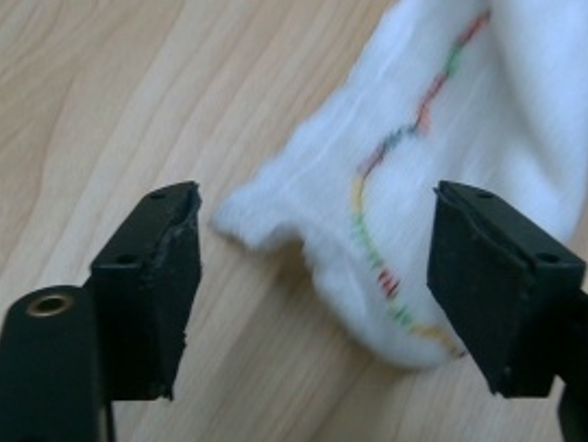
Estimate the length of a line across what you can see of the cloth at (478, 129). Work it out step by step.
Actual span: about 8.3 cm
Endpoints: (372, 39), (577, 214)
Span in the image = sqrt((577 - 372)^2 + (214 - 39)^2) = 270 px
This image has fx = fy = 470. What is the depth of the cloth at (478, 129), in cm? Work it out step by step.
Distance from the camera = focal length * actual span / span in the image = 470 * 8.3 / 270 = 14.4 cm
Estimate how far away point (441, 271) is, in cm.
9.9
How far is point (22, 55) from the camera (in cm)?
16.6
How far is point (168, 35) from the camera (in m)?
0.169
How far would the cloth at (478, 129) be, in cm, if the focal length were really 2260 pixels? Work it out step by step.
Distance from the camera = focal length * actual span / span in the image = 2260 * 8.3 / 270 = 69.5 cm
